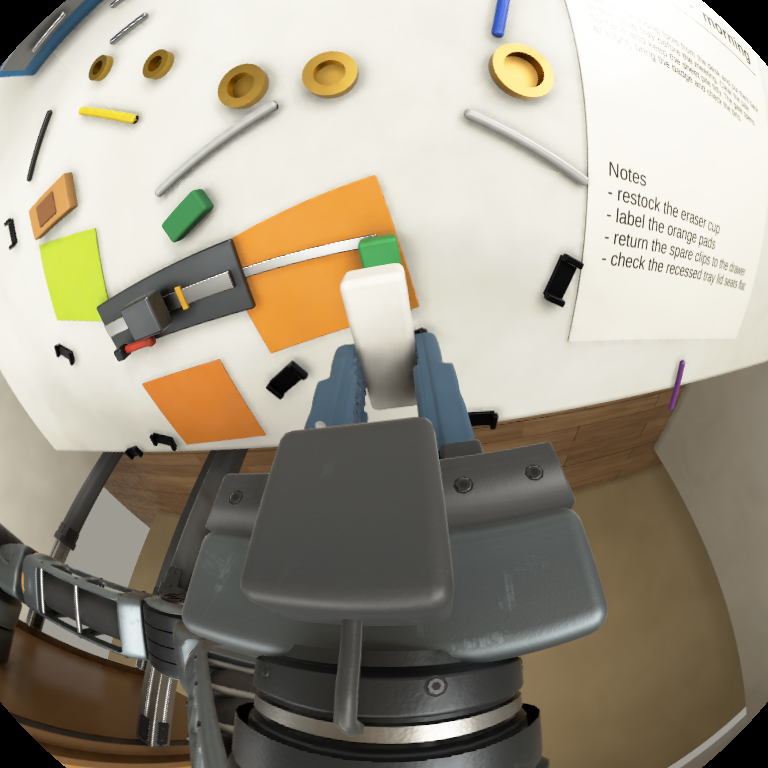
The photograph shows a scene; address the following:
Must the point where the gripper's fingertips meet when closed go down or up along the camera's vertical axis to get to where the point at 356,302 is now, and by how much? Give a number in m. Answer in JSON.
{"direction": "up", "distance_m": 0.024}

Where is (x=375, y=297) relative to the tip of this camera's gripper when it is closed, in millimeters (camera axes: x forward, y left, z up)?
(-29, 6, 26)

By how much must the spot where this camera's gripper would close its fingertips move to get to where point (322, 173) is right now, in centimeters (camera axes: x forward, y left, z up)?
(6.4, 5.8, 17.8)

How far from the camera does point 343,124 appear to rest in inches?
7.59

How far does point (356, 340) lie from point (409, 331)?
1.02 inches

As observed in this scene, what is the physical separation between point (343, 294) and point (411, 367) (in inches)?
1.98

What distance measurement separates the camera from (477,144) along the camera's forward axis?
0.658ft

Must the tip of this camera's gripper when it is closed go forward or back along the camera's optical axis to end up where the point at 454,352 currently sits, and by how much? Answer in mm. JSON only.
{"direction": "forward", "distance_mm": 179}

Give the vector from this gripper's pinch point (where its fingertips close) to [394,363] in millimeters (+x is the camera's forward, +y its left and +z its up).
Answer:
(-7, -3, -2)

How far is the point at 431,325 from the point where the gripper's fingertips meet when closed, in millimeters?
174

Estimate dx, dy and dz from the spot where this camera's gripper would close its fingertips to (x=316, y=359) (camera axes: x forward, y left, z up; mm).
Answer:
(188, 82, 17)

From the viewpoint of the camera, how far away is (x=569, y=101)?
0.156 m

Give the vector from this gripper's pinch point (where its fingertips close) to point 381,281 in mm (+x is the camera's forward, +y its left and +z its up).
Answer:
(-33, 4, 32)

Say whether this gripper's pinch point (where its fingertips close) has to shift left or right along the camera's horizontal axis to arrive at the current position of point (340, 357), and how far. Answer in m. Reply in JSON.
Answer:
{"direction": "left", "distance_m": 0.023}

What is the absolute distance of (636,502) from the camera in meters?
1.616

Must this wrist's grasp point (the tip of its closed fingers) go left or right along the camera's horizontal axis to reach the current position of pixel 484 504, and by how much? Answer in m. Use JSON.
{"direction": "right", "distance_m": 0.020}

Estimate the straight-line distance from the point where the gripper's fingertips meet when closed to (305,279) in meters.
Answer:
0.175

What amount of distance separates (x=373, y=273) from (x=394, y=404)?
0.073m

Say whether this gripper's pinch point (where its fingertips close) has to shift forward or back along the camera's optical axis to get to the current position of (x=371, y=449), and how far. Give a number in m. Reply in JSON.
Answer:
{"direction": "back", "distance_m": 0.106}

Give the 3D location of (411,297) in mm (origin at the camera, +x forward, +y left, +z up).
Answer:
(294, -28, 87)
